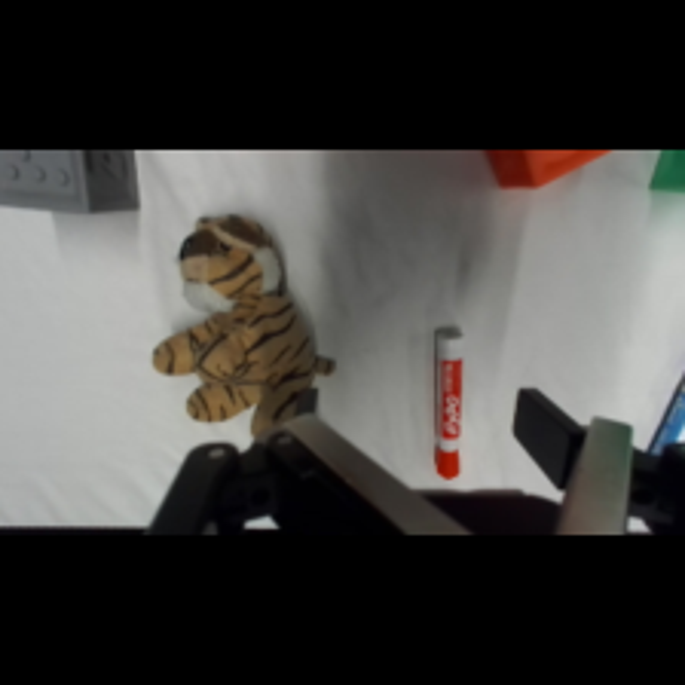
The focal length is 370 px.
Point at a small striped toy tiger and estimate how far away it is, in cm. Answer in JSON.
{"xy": [236, 340], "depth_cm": 20.4}
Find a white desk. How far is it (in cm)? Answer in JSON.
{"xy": [77, 383], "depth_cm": 28.8}
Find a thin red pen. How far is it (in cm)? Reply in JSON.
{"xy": [448, 402], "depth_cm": 27.2}
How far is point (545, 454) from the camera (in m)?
0.126
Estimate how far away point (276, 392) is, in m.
0.222
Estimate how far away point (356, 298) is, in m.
0.262
